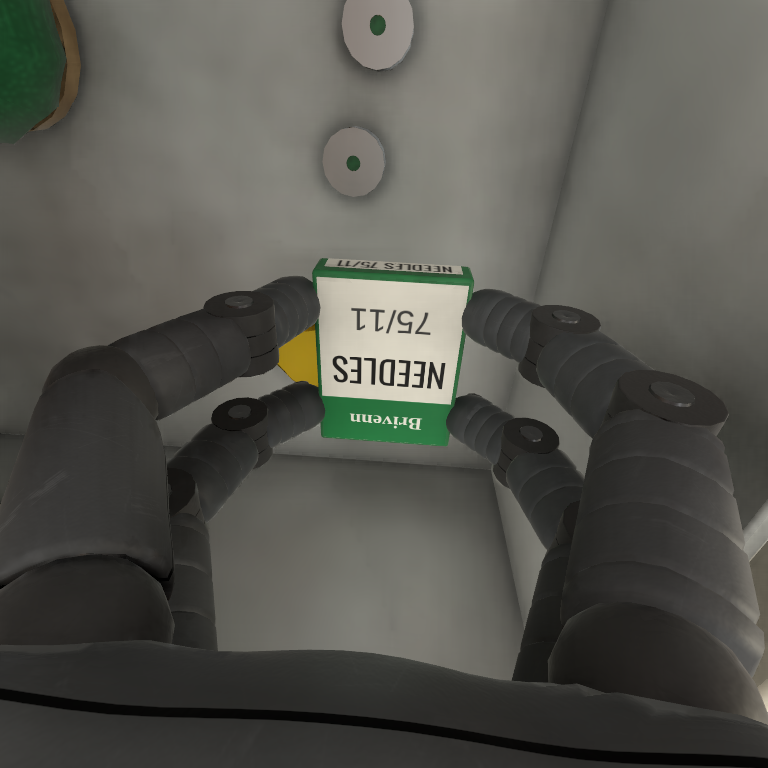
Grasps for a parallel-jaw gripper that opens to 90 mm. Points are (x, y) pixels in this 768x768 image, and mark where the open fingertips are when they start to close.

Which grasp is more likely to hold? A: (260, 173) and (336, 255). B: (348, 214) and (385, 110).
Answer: B

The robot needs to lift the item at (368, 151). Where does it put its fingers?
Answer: [[316, 112], [391, 206]]

